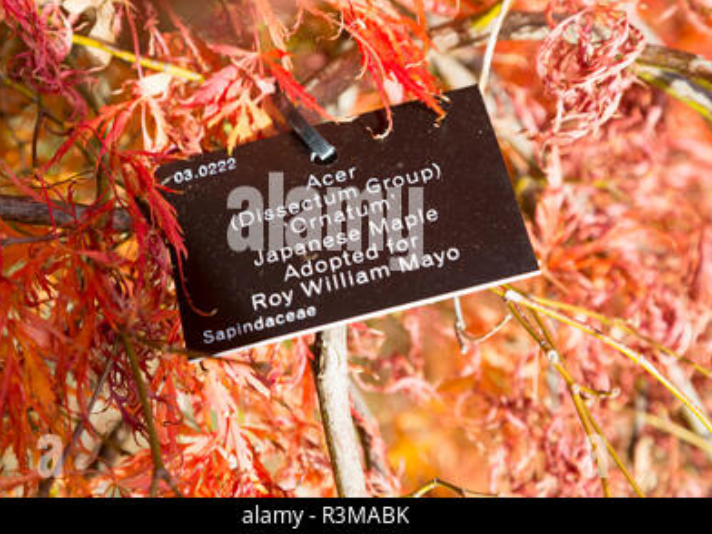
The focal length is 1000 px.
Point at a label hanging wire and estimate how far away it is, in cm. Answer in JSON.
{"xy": [306, 131], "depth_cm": 25.1}
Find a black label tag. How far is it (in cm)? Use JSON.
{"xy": [344, 226], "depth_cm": 24.5}
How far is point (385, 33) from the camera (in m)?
0.25
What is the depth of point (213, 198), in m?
0.25
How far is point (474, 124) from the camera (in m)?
0.25
